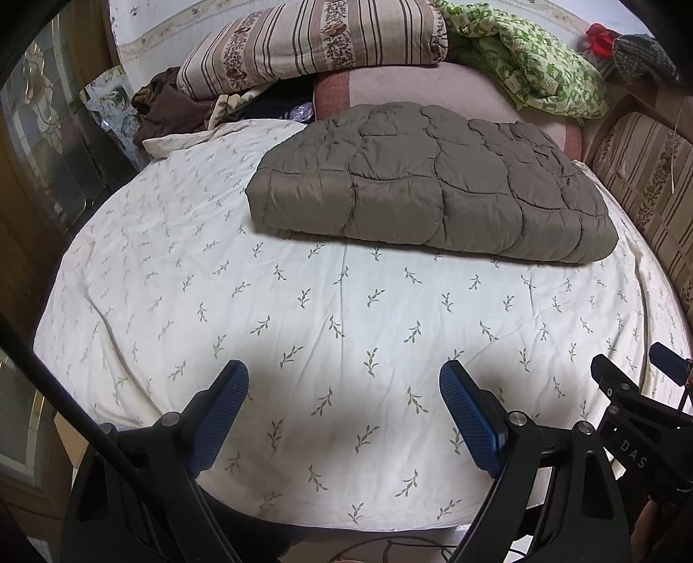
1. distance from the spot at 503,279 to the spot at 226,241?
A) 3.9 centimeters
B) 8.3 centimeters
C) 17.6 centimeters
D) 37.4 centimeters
D) 37.4 centimeters
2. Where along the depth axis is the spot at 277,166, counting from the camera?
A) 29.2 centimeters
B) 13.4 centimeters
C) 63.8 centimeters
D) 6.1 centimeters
A) 29.2 centimeters
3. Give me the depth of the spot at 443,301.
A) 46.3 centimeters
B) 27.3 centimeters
B) 27.3 centimeters
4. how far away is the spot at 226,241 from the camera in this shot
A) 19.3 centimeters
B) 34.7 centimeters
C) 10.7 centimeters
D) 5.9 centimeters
B) 34.7 centimeters
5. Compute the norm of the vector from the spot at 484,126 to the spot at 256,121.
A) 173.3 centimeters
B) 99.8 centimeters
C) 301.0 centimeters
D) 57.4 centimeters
D) 57.4 centimeters
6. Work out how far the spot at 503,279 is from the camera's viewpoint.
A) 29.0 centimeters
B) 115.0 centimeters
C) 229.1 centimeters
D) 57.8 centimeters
A) 29.0 centimeters
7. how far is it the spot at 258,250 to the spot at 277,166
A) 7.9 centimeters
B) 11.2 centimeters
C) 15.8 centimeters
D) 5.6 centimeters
B) 11.2 centimeters
